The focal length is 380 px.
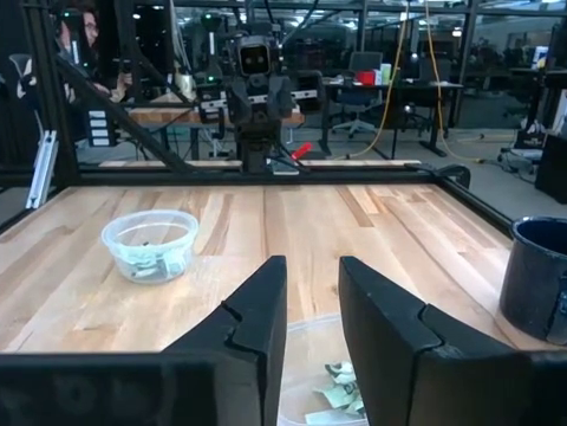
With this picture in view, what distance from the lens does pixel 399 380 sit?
0.069 m

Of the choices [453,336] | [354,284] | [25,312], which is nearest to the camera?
[453,336]

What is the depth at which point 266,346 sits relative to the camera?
0.061 meters

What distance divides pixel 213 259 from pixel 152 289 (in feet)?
0.287

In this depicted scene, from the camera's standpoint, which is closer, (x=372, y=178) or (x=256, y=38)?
(x=256, y=38)

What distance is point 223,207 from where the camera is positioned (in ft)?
2.110

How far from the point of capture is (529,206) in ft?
9.321

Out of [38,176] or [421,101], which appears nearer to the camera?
[38,176]

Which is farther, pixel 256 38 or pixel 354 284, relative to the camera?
pixel 256 38

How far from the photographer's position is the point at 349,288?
95 mm

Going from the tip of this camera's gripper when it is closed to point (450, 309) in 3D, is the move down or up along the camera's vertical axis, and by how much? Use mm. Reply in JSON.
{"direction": "down", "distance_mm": 80}

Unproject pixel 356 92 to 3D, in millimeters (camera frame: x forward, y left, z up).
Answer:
(3591, -680, 1120)

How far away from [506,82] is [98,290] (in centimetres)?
486.0

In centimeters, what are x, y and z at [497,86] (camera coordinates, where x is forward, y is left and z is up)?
(420.3, -236.6, 138.7)

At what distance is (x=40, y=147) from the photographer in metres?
0.675

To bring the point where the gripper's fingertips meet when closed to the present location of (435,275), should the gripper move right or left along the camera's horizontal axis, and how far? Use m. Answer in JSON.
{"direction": "right", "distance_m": 0.169}

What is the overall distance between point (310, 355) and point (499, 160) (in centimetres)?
408.2

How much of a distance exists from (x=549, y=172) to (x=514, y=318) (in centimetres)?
342.0

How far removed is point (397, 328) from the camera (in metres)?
0.069

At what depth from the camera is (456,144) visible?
4.357m

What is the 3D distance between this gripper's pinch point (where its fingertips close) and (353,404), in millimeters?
215

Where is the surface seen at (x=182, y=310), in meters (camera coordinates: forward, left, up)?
(0.386, 0.101, -0.097)

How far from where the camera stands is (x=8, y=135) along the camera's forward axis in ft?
11.115

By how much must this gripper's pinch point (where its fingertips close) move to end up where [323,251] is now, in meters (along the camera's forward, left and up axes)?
(0.394, -0.041, -0.032)

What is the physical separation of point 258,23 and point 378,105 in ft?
11.003

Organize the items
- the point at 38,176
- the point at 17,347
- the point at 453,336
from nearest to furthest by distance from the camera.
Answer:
1. the point at 453,336
2. the point at 17,347
3. the point at 38,176

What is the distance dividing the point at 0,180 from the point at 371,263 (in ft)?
2.339
